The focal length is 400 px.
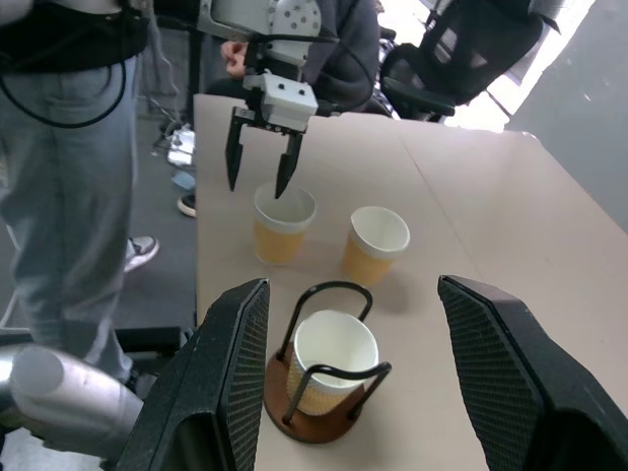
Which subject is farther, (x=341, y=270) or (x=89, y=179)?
(x=89, y=179)

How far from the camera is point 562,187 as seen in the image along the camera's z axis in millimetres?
853

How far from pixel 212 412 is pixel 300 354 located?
0.957ft

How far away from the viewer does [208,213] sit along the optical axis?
0.532 m

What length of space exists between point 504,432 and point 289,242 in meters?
0.412

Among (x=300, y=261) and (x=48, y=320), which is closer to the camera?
(x=300, y=261)

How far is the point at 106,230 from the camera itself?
76.7 cm

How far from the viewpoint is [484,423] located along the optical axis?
0.081 meters

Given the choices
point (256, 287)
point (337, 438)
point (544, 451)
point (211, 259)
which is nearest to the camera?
point (544, 451)

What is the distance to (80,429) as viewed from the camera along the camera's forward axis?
475mm

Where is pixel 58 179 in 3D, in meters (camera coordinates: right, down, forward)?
(-0.414, -0.091, 0.641)

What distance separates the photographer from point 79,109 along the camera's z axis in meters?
0.564

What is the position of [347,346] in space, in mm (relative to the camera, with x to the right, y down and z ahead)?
(30, 100, 361)

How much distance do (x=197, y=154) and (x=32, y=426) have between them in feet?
1.311

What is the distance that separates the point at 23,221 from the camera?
0.686 m

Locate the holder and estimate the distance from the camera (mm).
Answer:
[326,386], 326 mm

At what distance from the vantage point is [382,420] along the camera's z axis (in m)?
0.397

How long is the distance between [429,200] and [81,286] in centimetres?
70.2
